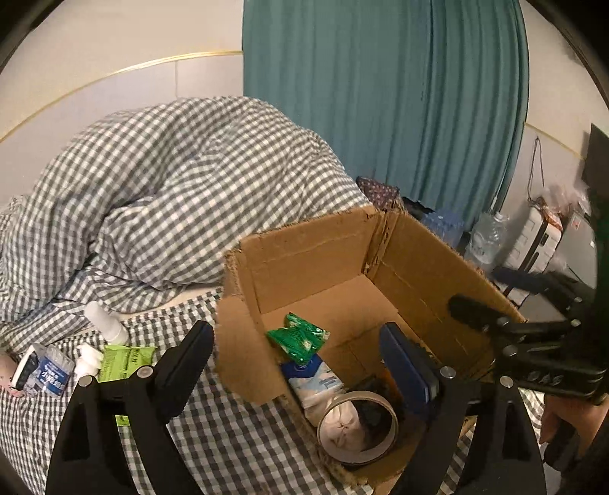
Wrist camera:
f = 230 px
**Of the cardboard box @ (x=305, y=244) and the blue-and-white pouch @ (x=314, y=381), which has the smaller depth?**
The blue-and-white pouch.

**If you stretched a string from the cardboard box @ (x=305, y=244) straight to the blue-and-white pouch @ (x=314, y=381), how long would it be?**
~17.7 cm.

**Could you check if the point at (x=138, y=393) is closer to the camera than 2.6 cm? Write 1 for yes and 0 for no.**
0

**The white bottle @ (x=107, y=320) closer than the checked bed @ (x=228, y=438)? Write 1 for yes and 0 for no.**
0

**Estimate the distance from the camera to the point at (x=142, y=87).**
~67.9 cm.

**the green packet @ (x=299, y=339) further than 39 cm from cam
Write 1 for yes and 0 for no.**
0

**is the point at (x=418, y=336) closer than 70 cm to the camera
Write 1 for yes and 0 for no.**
1

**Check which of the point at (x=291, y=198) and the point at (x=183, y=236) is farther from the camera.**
The point at (x=291, y=198).

